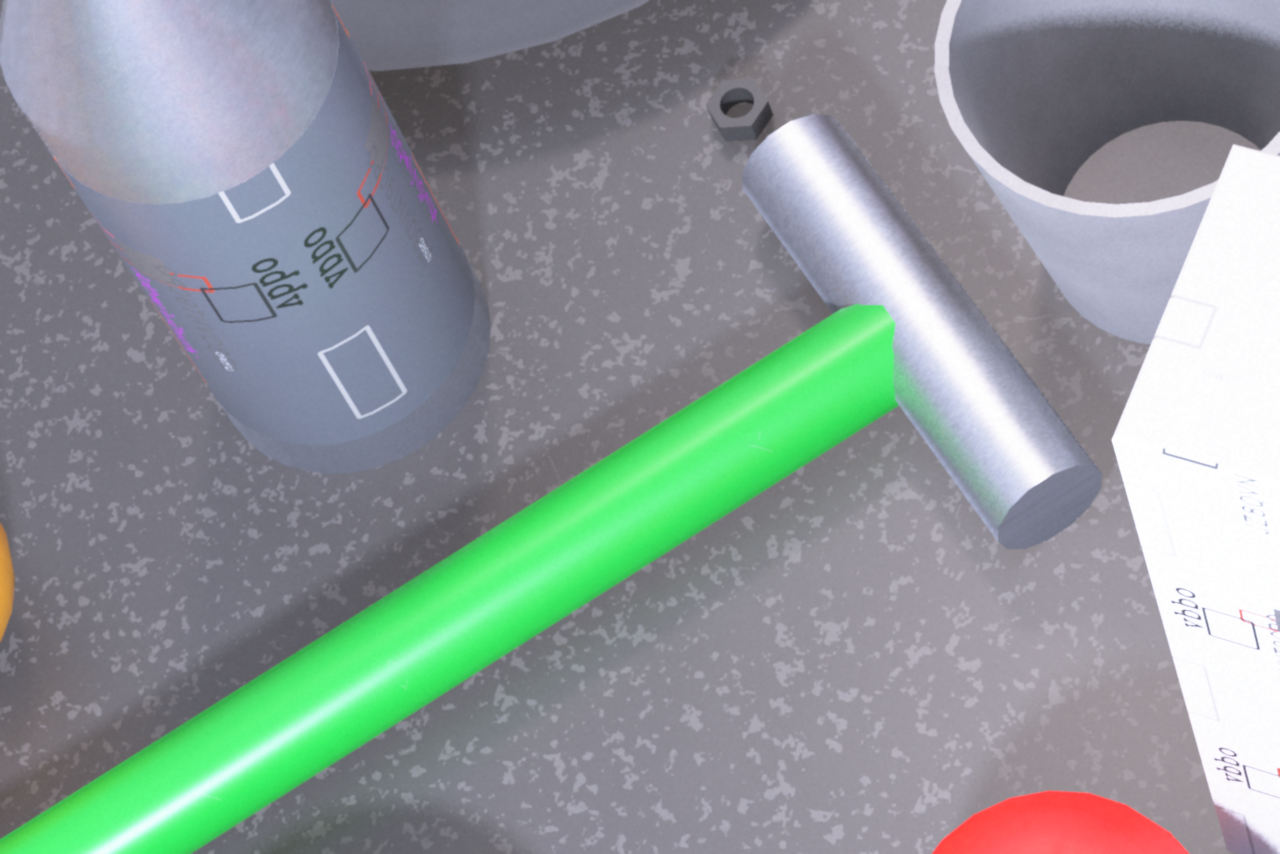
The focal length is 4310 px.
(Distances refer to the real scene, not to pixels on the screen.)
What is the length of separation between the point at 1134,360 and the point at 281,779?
21.0 cm

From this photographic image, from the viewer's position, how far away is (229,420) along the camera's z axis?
39.46 inches

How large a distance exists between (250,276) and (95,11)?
86 millimetres

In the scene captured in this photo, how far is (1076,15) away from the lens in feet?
3.10

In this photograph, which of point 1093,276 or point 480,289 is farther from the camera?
point 480,289

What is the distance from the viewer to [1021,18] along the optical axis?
93.5cm

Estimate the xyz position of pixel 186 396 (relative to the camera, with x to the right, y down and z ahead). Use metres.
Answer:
(-0.106, -0.007, 1.008)

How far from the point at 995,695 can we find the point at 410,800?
0.13 m

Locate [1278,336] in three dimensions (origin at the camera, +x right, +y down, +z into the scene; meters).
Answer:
(0.109, -0.015, 0.733)

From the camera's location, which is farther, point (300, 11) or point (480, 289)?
point (480, 289)

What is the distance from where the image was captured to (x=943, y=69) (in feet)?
2.98

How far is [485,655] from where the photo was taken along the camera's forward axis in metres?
0.94

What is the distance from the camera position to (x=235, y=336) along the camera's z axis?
931 mm

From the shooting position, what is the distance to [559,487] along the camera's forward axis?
37.50 inches

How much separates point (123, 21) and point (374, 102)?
8.4 centimetres

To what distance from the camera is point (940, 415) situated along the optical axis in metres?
0.94

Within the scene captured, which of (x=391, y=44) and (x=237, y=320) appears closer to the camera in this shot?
(x=237, y=320)
